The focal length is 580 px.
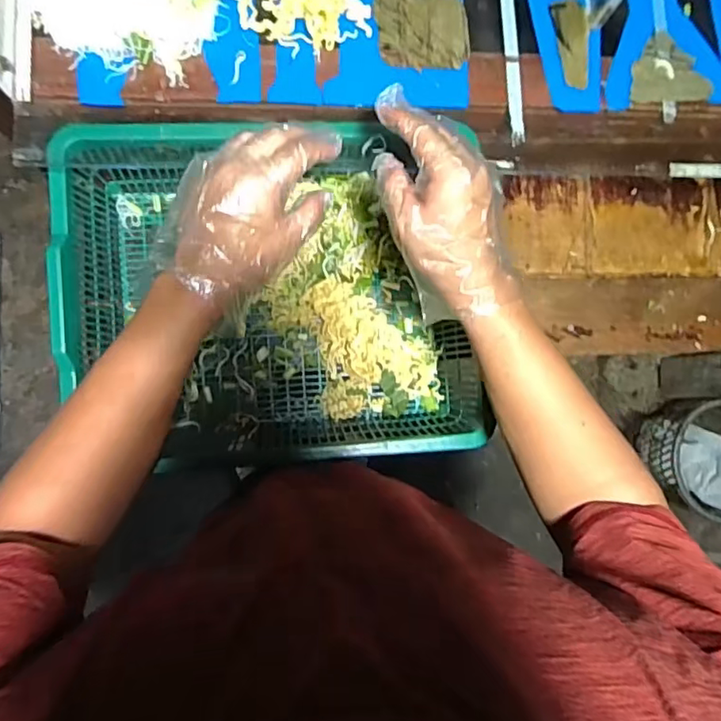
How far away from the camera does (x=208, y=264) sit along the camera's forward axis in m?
0.393

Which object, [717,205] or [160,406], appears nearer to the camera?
[160,406]

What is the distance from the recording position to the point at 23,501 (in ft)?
1.223

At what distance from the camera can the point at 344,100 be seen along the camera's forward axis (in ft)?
1.657

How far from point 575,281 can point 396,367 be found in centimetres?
23.4

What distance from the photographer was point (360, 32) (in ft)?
1.666

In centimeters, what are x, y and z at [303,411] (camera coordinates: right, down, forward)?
(-6.1, 5.5, 62.1)

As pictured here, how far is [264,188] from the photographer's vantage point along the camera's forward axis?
1.261 ft

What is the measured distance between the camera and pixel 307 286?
60.6cm

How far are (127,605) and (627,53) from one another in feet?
1.981

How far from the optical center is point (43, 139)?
1.571 ft

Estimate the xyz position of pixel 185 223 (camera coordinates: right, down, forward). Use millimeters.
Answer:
(-117, -92, 387)

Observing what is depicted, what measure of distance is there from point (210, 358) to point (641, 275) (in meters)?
0.499

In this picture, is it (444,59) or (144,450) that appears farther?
(444,59)

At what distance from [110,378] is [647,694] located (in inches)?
13.74

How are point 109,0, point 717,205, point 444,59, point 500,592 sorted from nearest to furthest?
point 500,592 → point 109,0 → point 444,59 → point 717,205

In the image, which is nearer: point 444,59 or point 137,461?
point 137,461

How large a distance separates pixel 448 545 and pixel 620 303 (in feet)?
1.521

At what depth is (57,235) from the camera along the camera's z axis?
19.52 inches

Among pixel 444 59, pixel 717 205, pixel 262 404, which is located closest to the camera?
pixel 444 59

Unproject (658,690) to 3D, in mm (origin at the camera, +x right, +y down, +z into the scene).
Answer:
(115, 128, 225)

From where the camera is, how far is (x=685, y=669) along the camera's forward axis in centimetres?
24.2

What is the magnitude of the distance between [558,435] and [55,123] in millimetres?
476
